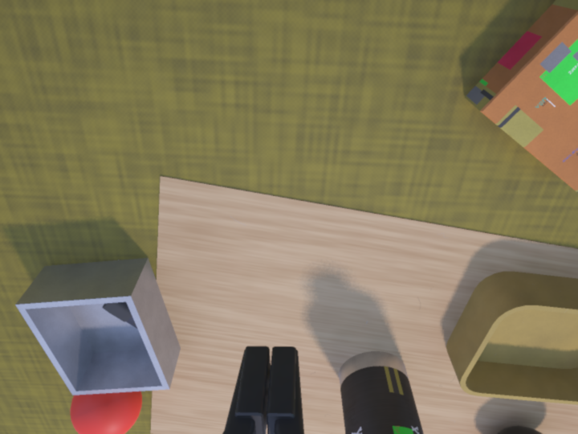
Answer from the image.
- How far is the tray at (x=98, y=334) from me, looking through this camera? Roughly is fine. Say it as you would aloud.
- Thirty-four centimetres
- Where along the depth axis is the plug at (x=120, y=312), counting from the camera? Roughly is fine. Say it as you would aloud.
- Thirty-two centimetres
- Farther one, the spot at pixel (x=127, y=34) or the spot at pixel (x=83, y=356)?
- The spot at pixel (x=83, y=356)
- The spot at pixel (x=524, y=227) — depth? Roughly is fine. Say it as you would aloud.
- Twenty-nine centimetres
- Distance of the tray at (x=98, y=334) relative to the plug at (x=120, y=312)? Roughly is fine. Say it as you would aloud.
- Four centimetres
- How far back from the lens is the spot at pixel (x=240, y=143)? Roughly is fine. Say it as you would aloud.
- Twenty-six centimetres
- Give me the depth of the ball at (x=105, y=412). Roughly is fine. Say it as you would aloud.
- Thirty-three centimetres
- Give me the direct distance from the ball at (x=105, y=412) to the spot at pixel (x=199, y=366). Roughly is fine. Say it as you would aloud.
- Eight centimetres
